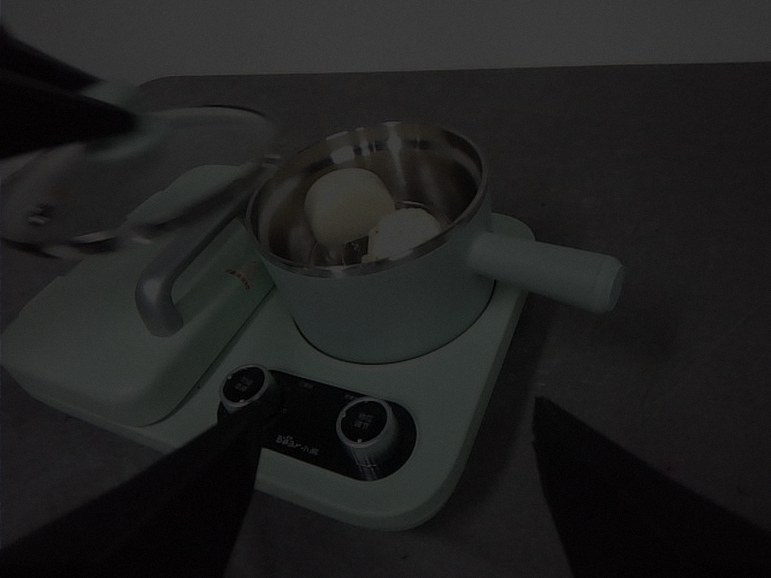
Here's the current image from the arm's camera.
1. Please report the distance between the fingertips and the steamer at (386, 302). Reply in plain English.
The steamer at (386, 302) is 18.8 centimetres away.
